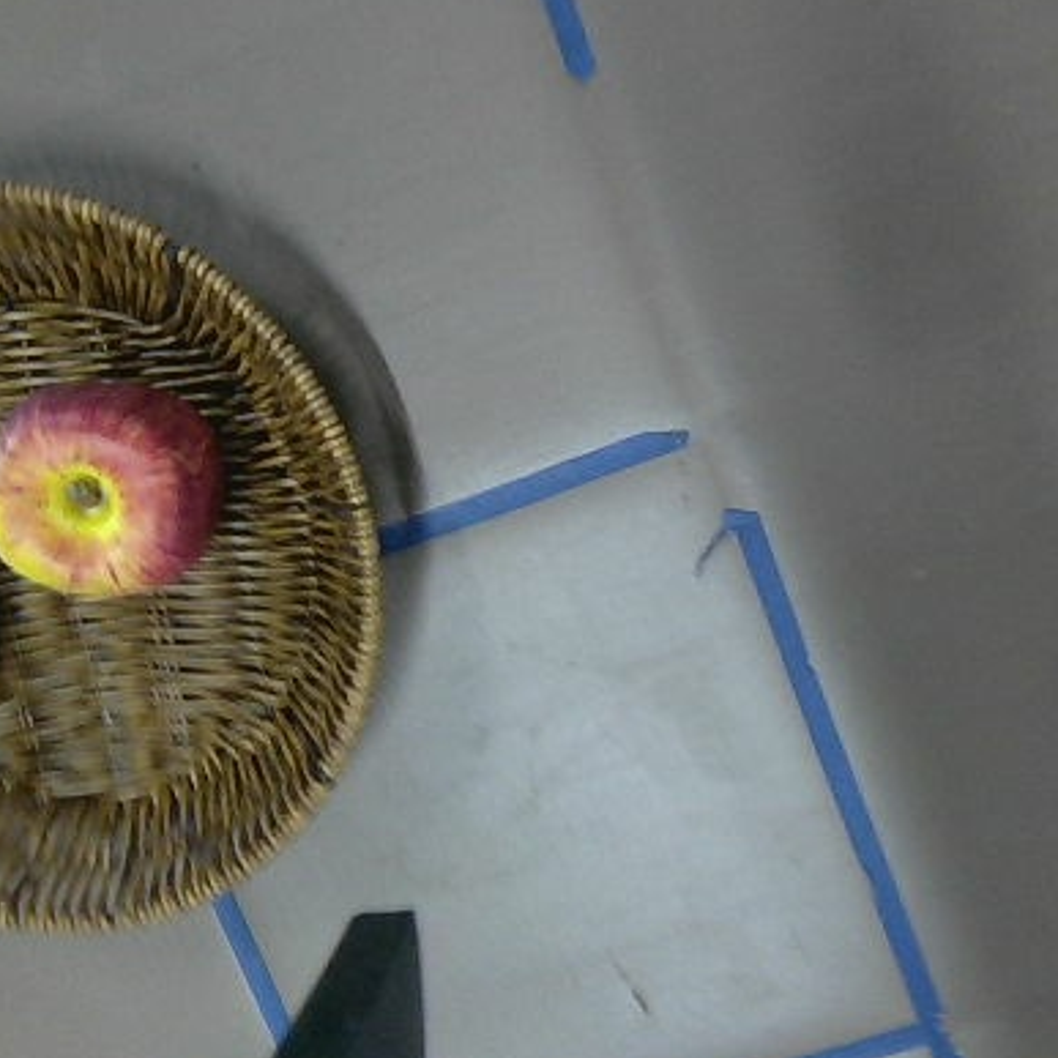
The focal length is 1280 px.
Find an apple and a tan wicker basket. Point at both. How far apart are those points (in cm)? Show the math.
Apple: at (102, 487), depth ≈ 38.5 cm
Tan wicker basket: at (143, 742), depth ≈ 46.4 cm
Gap in the image plane ≈ 9.2 cm
Depth gap = 46.4 - 38.5 = 7.9 cm
Distance = √(gap in the image plane² + depth gap²) = √(9.2² + 7.9²) = 12.1 cm
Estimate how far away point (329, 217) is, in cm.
43.2
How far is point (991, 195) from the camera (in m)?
0.417
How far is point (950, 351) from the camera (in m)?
0.429
